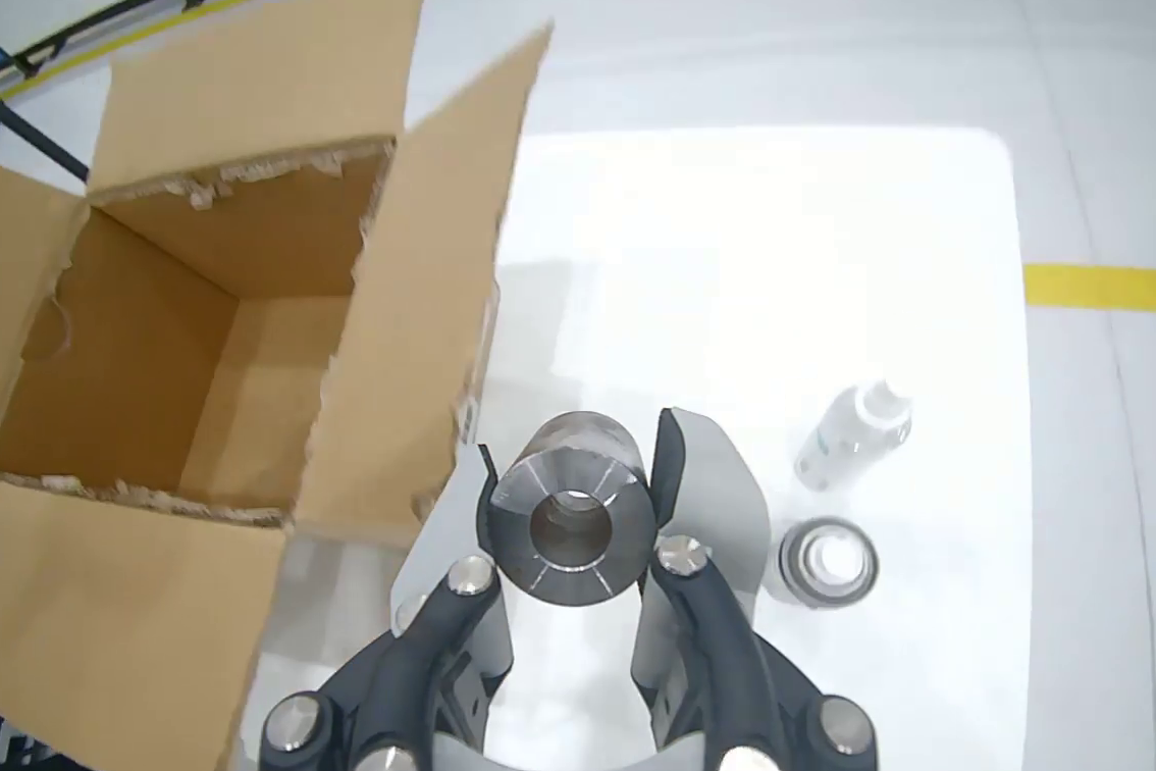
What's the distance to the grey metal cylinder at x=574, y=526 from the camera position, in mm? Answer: 104 millimetres
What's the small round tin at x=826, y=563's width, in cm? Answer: 4.4 centimetres
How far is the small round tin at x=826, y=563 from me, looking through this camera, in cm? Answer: 22.4 centimetres
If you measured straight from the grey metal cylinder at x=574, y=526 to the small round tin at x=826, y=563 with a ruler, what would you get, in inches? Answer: 6.6 inches
